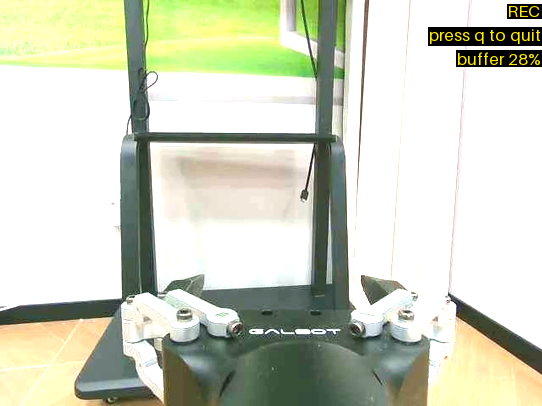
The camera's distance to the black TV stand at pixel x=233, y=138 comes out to seventy-five centimetres.
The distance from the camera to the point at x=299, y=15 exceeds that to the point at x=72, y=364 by seventeen centimetres.
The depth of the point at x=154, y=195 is one hundred three centimetres.
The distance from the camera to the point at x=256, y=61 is one hundred one centimetres.
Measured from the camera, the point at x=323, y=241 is one hundred centimetres away.
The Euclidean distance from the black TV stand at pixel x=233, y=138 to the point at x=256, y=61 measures thirty-nine centimetres.
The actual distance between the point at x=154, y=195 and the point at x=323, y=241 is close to fifty-four centimetres.
